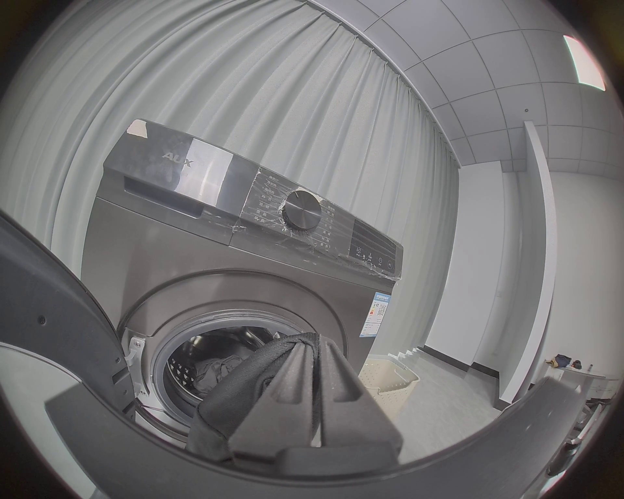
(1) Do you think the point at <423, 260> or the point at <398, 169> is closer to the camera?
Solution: point at <398, 169>
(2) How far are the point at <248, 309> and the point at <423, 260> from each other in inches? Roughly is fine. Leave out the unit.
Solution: 68
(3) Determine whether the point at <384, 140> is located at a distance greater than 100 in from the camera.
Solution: No.
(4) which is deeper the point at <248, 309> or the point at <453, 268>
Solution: point at <453, 268>
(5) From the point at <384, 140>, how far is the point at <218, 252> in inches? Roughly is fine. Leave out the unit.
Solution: 55
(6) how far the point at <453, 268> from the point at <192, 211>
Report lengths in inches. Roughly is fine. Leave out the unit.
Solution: 105
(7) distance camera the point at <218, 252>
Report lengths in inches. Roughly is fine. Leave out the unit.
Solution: 8
